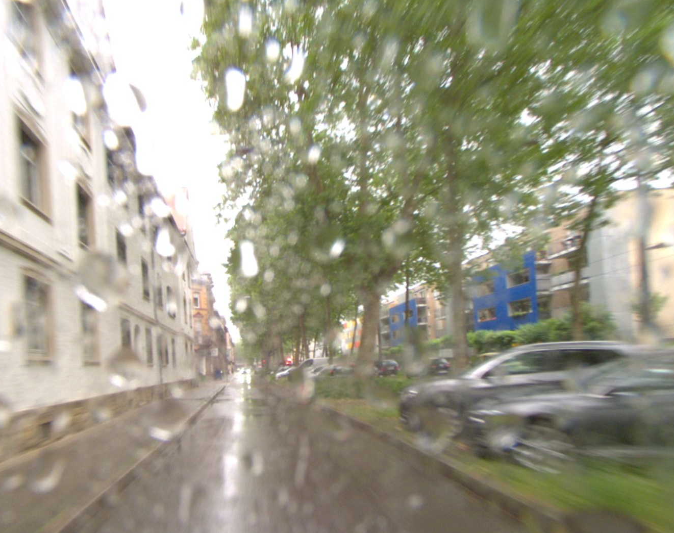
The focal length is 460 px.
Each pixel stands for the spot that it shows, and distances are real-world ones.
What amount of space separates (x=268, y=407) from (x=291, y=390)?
10.3 meters

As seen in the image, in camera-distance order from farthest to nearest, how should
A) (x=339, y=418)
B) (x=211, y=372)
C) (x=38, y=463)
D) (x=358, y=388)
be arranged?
1. (x=211, y=372)
2. (x=358, y=388)
3. (x=339, y=418)
4. (x=38, y=463)

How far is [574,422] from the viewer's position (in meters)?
5.52

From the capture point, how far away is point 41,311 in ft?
28.6

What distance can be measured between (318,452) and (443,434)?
7.21 ft

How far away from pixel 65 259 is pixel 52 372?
2.81 metres

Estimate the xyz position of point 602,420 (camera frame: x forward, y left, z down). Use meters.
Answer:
(5.44, -2.86, 1.73)

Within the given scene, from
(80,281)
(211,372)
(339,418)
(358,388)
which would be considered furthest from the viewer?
(211,372)

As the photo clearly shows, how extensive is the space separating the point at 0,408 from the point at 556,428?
804 centimetres

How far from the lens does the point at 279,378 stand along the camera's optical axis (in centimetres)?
3837

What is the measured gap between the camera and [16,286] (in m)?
7.51

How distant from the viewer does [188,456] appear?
807cm

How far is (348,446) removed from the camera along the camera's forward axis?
8.11 metres

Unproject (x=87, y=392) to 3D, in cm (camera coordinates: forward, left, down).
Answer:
(1047, 631, 305)

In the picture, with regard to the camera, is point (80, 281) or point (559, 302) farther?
point (559, 302)

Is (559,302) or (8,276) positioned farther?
(559,302)

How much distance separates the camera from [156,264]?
2258 centimetres

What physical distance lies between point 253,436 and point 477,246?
27.6m

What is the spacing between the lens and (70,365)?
9.59 meters

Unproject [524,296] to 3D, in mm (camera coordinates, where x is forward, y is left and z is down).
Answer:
(48823, -17396, 3385)

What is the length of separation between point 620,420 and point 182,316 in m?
26.4

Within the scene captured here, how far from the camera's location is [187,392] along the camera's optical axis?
2668cm
